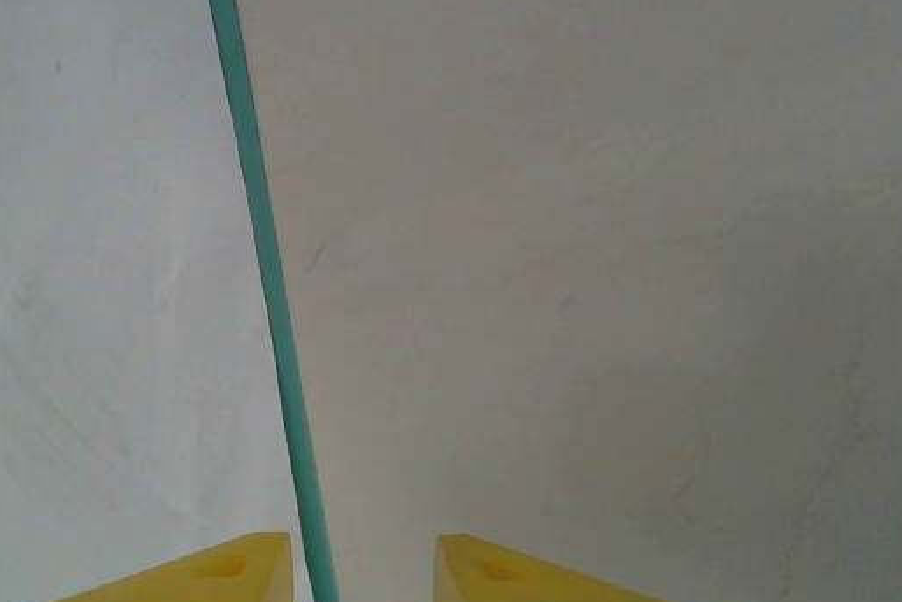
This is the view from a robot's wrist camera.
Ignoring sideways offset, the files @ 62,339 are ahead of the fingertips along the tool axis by 13cm.
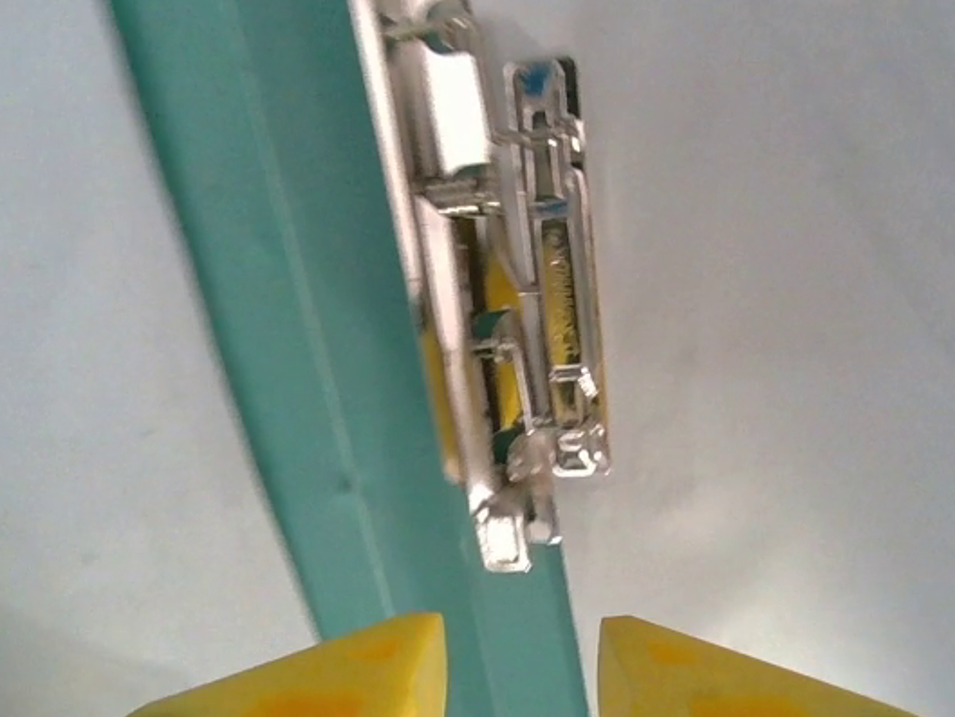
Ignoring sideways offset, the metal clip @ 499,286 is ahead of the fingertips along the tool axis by 5cm.
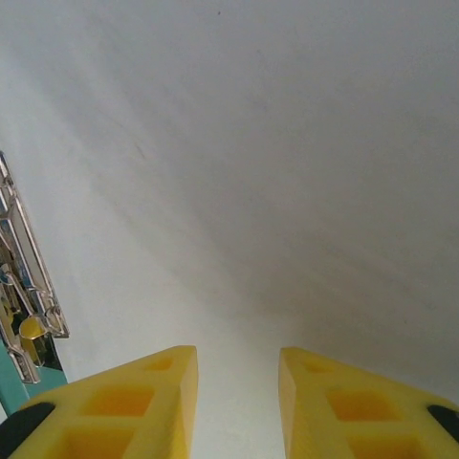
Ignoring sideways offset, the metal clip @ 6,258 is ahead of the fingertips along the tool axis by 5cm.
